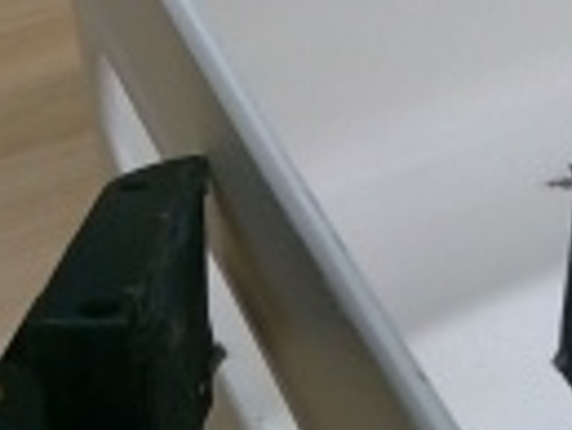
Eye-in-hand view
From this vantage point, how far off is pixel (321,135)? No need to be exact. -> Approximately 263 mm.
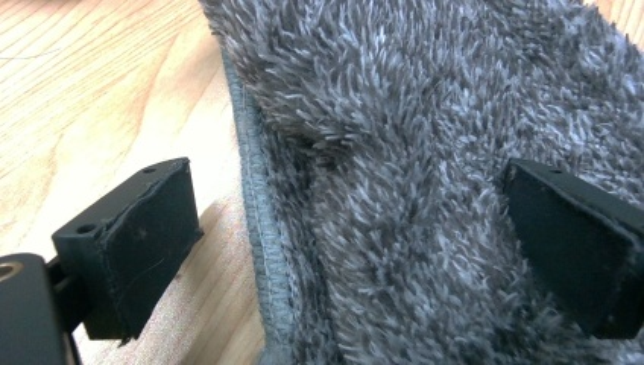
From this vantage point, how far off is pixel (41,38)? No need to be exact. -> Approximately 126 mm.
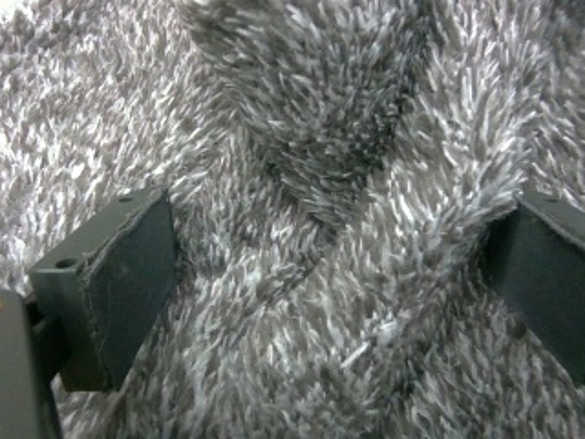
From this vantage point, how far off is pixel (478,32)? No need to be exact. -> Approximately 89 mm.
